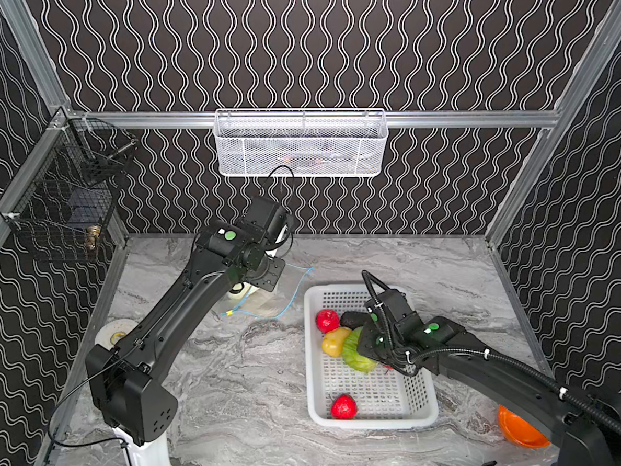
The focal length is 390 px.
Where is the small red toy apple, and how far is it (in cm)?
(328, 320), 97.1 cm
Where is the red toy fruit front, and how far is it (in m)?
(343, 407), 0.833 m
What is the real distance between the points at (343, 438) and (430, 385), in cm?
21.8
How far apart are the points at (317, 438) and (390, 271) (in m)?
0.529
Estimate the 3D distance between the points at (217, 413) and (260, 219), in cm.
49.7
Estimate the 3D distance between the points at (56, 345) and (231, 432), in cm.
46.9
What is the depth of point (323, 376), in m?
0.932
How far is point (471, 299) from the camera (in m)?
1.082
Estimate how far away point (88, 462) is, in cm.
82.0
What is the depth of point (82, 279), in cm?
105.9
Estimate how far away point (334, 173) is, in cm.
92.8
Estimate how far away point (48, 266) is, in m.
0.905
